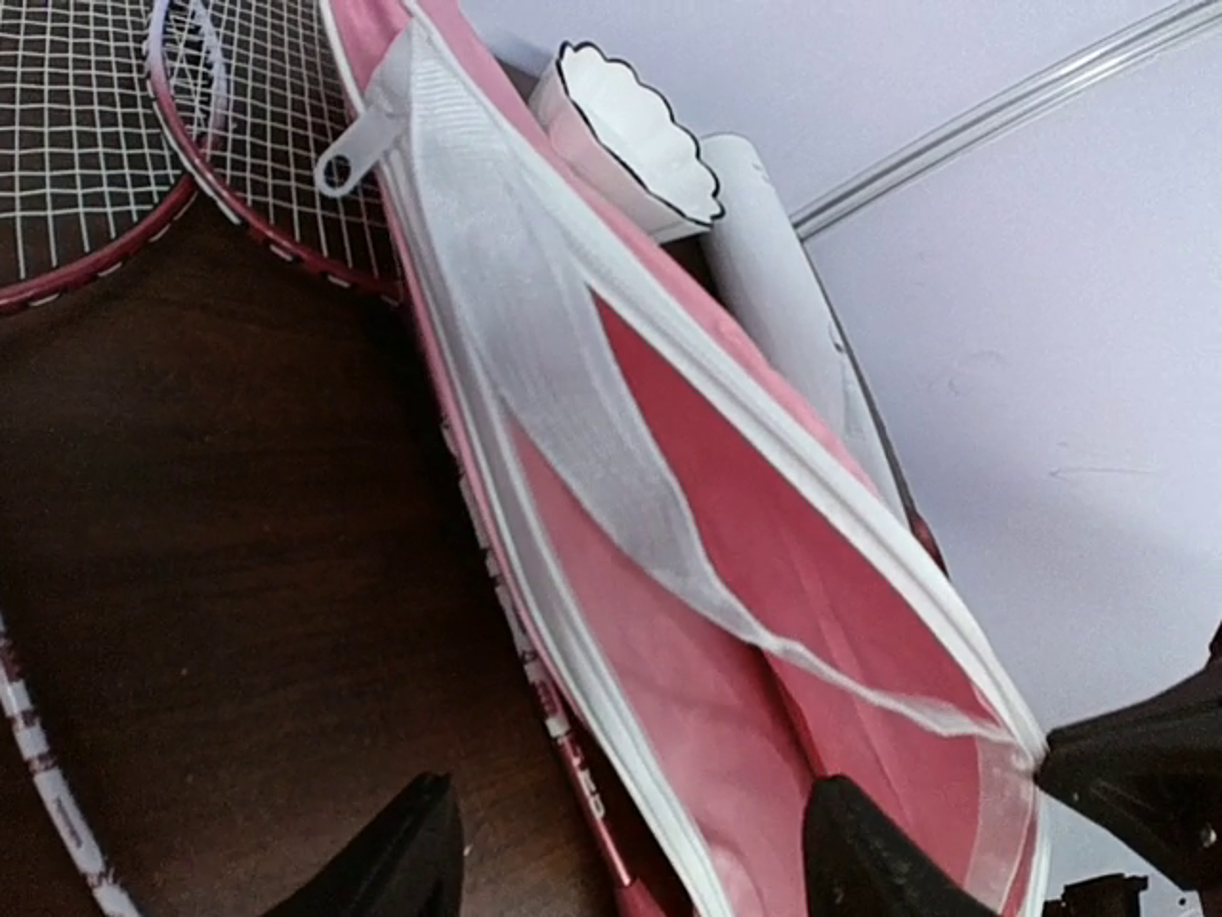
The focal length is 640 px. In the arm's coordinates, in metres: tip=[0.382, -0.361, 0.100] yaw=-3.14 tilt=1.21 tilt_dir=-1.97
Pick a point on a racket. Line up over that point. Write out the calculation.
Racket: pixel (125, 190)
Where the gripper would land: (388, 816)
Error right in the picture ≈ -0.135 m
Error up in the picture ≈ 0.131 m
Picture right, in the arm's axes = (cos(yaw), sin(yaw)) = (cos(-3.14), sin(-3.14)) = (-1.000, -0.002)
Picture up, in the arm's axes = (-sin(yaw), cos(yaw)) = (0.002, -1.000)
Move = error right × picture right + error up × picture up = -0.135 × (-1.000, -0.002) + 0.131 × (0.002, -1.000) = (0.135, -0.131) m
New position = tip + move = (0.382, -0.361) + (0.135, -0.131) = (0.517, -0.492) m
Distance to move = √(0.135² + (-0.131)²) = 0.188 m
Lined up before the move (within 0.02 m)? 0.188 ≥ 0.02, so no
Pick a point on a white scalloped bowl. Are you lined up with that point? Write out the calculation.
White scalloped bowl: pixel (631, 128)
Where the gripper would land: (388, 816)
Error right in the picture ≈ 0.051 m
Error up in the picture ≈ 0.398 m
Picture right, in the arm's axes = (cos(yaw), sin(yaw)) = (cos(-3.14), sin(-3.14)) = (-1.000, -0.002)
Picture up, in the arm's axes = (-sin(yaw), cos(yaw)) = (0.002, -1.000)
Move = error right × picture right + error up × picture up = 0.051 × (-1.000, -0.002) + 0.398 × (0.002, -1.000) = (-0.050, -0.398) m
New position = tip + move = (0.382, -0.361) + (-0.050, -0.398) = (0.332, -0.759) m
Distance to move = √((-0.050)² + (-0.398)²) = 0.401 m
Lined up (within 0.02 m)? 0.401 ≥ 0.02, so no
